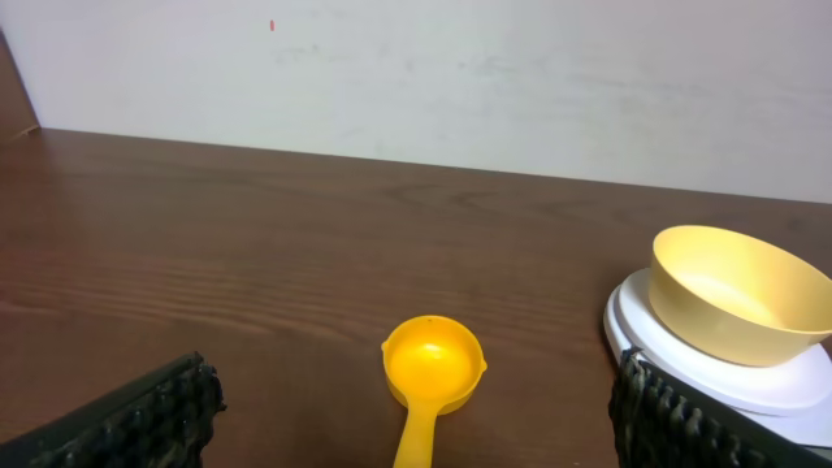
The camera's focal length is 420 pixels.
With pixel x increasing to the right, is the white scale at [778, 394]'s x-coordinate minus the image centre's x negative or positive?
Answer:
positive
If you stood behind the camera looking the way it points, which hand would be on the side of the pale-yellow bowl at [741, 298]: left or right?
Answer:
right
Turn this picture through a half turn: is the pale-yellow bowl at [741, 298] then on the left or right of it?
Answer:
left
